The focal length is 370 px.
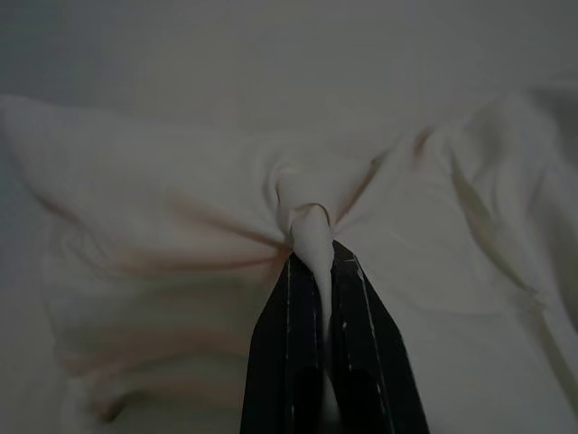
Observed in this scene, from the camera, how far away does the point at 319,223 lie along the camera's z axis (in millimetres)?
93

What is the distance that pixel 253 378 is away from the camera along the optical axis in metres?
0.066

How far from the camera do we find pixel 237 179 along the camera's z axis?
12.5cm

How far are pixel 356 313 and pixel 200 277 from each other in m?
0.060

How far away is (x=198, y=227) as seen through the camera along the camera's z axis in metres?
0.117

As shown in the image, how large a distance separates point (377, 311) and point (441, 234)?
7.7cm

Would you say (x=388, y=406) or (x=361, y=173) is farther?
(x=361, y=173)

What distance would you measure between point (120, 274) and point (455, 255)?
0.391ft

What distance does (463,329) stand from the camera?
0.116m

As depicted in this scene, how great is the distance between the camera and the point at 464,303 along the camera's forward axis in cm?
12.5

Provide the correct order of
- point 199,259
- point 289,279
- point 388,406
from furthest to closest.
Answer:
point 199,259 > point 289,279 > point 388,406

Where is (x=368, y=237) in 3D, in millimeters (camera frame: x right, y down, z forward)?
(27, 7, 128)

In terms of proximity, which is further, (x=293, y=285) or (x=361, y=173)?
(x=361, y=173)

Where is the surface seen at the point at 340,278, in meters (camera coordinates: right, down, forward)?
(0.011, 0.014, 0.081)

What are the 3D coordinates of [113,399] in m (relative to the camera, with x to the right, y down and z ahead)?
(-0.063, 0.065, 0.130)

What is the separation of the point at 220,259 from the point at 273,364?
2.11 inches

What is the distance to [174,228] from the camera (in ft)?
0.388

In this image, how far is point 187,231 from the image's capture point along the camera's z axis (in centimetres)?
11.8

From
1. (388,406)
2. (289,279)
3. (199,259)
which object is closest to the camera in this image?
(388,406)

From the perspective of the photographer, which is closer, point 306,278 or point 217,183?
point 306,278

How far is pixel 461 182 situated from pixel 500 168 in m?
0.018

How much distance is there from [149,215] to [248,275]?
3.8cm

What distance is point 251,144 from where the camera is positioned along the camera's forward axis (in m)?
0.145
